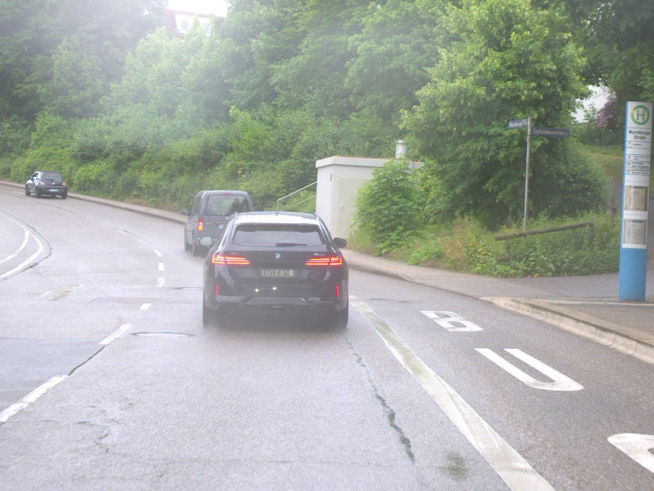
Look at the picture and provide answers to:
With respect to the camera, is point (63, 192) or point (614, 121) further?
point (63, 192)

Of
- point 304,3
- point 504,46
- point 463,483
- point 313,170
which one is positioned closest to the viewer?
point 463,483

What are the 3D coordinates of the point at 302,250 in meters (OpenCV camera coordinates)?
(-0.30, 0.06, 17.82)

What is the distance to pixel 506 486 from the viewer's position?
28.0 ft

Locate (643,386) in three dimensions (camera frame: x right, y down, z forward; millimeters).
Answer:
(2946, 1300, 13585)

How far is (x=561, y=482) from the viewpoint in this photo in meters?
8.82

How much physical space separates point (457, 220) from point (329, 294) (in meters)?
20.0

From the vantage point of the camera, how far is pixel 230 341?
17.7 m

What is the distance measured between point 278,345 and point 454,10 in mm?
39817

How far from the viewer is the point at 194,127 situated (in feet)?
259

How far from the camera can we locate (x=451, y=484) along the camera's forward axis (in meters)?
8.44

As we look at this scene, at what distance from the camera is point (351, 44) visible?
212 feet

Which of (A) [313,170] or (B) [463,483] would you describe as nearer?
(B) [463,483]

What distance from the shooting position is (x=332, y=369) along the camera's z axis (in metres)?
14.4

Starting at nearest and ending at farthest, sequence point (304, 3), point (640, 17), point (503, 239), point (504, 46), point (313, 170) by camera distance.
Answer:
point (640, 17) < point (503, 239) < point (504, 46) < point (313, 170) < point (304, 3)

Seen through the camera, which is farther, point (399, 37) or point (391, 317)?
point (399, 37)

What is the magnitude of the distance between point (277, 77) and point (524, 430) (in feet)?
204

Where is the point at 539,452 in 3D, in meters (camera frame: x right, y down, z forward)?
(1.41, 1.36, 9.67)

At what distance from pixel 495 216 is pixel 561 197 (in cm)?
214

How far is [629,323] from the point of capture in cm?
1900

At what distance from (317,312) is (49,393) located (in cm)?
608

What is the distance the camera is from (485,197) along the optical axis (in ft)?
121

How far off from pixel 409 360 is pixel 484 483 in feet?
23.0
